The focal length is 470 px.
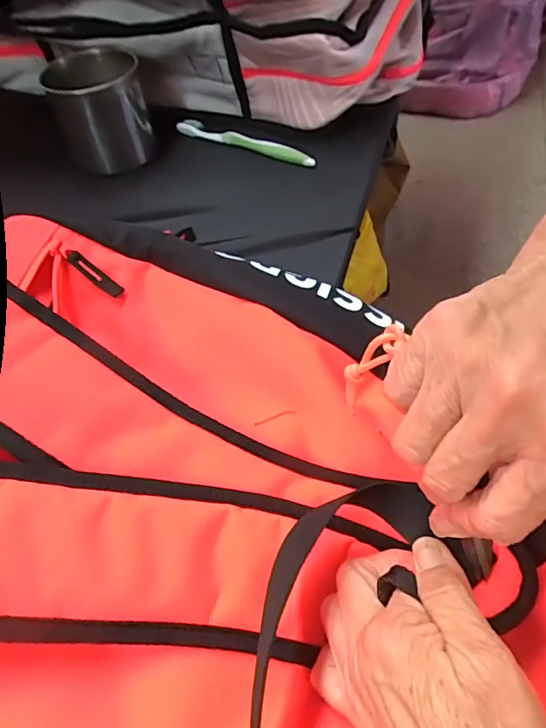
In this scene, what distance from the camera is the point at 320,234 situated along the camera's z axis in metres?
0.439

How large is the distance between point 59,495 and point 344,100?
476mm

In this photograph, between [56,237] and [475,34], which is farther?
[475,34]

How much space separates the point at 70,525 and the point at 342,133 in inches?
19.62

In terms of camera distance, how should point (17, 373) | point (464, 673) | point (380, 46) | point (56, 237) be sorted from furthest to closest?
point (380, 46)
point (56, 237)
point (17, 373)
point (464, 673)

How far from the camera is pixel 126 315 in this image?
34.9cm

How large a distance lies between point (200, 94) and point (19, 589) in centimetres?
55.1

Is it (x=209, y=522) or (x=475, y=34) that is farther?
(x=475, y=34)

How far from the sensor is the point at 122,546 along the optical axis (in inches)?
9.37

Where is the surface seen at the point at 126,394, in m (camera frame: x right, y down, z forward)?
(-0.089, 0.018, 0.290)

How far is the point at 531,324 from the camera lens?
17.9 centimetres

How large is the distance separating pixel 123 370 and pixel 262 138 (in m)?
0.357

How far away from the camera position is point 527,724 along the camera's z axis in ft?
0.555

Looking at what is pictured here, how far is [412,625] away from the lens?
0.200 meters

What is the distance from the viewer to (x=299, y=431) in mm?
318

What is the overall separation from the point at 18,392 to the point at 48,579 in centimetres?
10.6

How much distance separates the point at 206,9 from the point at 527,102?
2068mm

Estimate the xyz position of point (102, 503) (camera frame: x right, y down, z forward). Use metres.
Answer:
(-0.088, 0.072, 0.246)

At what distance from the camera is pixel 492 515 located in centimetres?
17.7

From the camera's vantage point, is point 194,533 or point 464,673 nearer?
point 464,673

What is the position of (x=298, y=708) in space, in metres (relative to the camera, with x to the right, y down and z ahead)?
(0.012, 0.170, 0.234)

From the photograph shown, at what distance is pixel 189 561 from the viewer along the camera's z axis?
245mm

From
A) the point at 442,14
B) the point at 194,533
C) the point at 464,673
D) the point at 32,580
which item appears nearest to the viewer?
the point at 464,673
